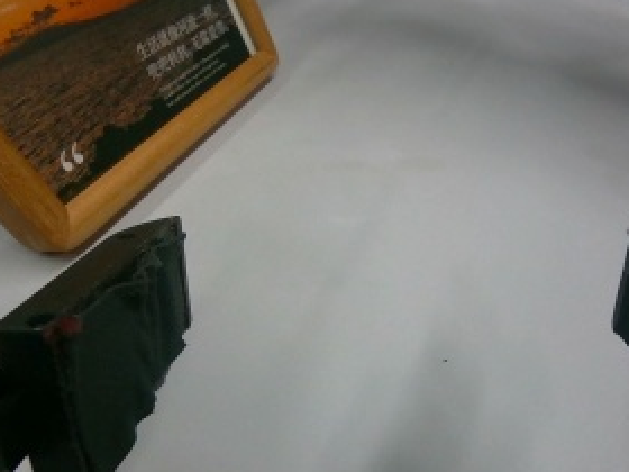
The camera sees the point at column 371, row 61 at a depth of 31.3 centimetres.
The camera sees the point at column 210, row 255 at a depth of 19.2 centimetres.
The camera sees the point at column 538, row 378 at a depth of 15.8 centimetres.
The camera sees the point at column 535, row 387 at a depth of 15.6 centimetres.
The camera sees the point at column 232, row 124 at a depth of 25.5 centimetres.
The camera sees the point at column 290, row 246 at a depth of 19.7 centimetres.
